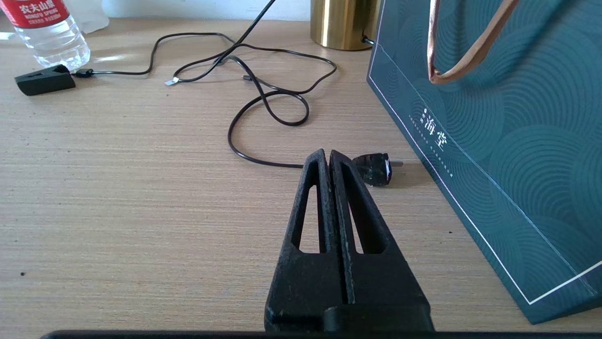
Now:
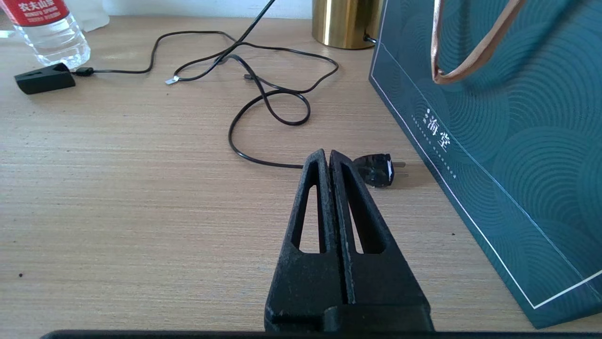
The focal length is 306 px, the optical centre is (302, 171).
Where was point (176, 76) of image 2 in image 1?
[175, 77]
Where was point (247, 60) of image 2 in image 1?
[246, 62]
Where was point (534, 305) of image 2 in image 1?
[529, 301]
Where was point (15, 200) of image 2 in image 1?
[16, 200]
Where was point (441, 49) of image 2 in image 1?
[437, 49]
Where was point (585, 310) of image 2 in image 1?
[579, 305]
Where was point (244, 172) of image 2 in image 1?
[243, 172]
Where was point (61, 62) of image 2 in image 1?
[61, 63]
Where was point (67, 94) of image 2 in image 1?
[68, 96]
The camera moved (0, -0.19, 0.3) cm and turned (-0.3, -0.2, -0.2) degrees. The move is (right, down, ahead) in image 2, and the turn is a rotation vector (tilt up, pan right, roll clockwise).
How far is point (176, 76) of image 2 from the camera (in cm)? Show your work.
Match in image 1: (175, 77)
Lens distortion: small
Without the rotation = (175, 77) rotated by (0.3, 0.2, 0.2) degrees = (176, 75)
Parallax in y = 75 - 76 = -1 px, too small to triangulate
Depth by eye ≈ 39.6 cm
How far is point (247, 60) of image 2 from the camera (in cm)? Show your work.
Match in image 1: (246, 62)
Lens distortion: small
Without the rotation = (246, 62) rotated by (0.3, 0.2, 0.2) degrees = (247, 60)
Parallax in x = 247 - 247 = 0 px, too small to triangulate
Depth by eye ≈ 42.9 cm
